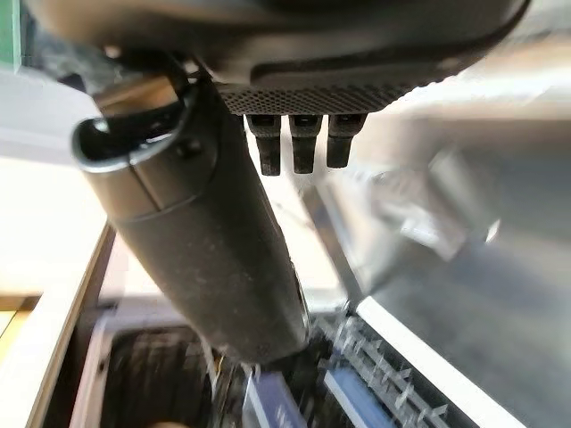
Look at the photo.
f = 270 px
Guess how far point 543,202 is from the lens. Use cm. 14.1 centimeters
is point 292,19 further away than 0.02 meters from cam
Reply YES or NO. YES
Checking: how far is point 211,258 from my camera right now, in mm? 62 millimeters
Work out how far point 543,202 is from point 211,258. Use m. 0.172 meters
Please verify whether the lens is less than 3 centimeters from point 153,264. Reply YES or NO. NO
